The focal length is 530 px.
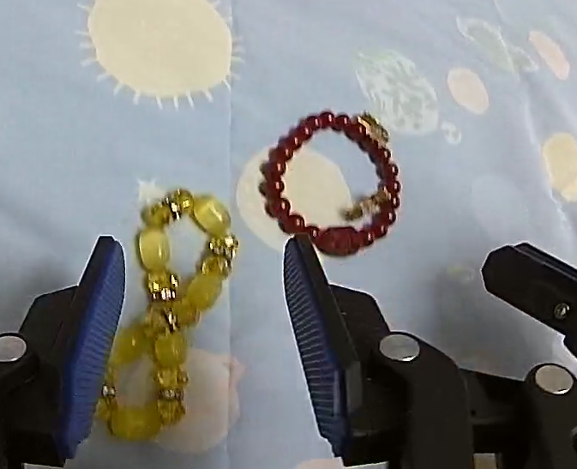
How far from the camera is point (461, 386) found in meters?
0.079

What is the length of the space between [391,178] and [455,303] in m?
0.061

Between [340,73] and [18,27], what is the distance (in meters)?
0.143

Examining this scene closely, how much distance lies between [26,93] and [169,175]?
58 mm

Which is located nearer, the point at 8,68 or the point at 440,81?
the point at 8,68

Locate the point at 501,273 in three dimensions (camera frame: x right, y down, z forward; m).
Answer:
(0.080, 0.018, 0.188)

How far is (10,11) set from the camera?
0.542 feet

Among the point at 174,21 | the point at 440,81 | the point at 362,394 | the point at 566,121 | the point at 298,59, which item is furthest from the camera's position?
the point at 566,121

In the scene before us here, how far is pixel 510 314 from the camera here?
0.235 m

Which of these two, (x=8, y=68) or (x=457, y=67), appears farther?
(x=457, y=67)

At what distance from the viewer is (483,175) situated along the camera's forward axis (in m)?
0.257

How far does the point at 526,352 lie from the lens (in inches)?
9.14

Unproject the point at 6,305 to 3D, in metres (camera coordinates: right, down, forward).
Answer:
(-0.080, 0.024, 0.138)

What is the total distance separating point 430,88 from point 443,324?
122mm

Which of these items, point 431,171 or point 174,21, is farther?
point 431,171

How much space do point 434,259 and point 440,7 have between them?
17.2cm

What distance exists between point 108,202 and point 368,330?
104mm

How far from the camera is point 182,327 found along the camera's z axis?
0.534 ft

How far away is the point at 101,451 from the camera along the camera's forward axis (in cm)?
13.8

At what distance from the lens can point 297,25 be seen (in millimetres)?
232

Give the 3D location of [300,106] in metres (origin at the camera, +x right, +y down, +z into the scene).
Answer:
(0.005, -0.053, 0.216)

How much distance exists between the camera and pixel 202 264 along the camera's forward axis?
0.172 m

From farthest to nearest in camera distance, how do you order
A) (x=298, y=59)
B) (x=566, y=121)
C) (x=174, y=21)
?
(x=566, y=121) > (x=298, y=59) > (x=174, y=21)
